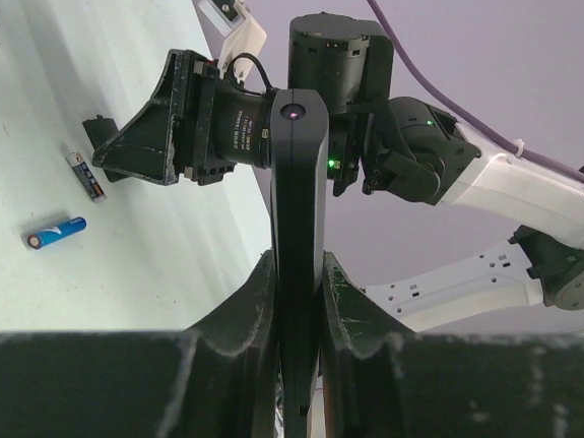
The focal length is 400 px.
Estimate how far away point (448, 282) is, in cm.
44.8
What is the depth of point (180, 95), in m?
0.290
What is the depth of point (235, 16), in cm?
30.7
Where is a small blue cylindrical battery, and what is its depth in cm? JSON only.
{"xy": [42, 239], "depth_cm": 25.0}
